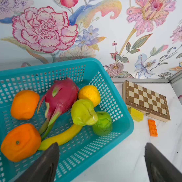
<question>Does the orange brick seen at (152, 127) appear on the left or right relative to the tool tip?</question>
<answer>My answer: right.</answer>
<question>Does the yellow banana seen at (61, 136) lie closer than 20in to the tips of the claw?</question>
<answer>Yes.</answer>
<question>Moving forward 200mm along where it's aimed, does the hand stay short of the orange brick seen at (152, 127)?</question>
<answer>Yes.</answer>
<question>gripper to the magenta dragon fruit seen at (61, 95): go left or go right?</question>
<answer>I'm going with left.</answer>
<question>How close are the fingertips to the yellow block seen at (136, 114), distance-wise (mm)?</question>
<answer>I estimate 381mm.</answer>
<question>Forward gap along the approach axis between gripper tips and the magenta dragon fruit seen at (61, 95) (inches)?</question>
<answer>Close to 8.1in.</answer>
